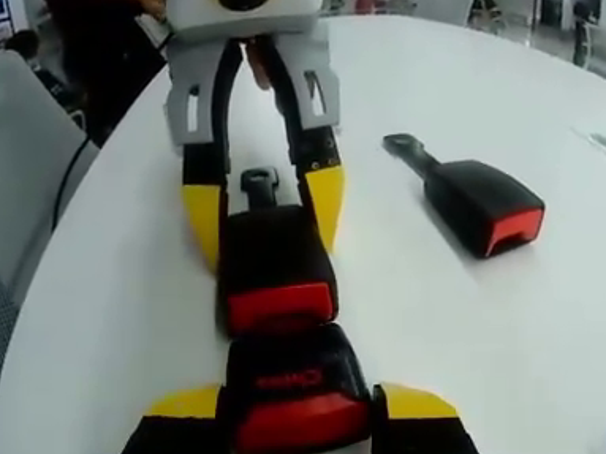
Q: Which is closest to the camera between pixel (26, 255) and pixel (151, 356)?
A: pixel (151, 356)
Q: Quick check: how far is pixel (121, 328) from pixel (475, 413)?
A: 0.178 m
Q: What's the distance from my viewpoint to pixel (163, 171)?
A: 0.294 m
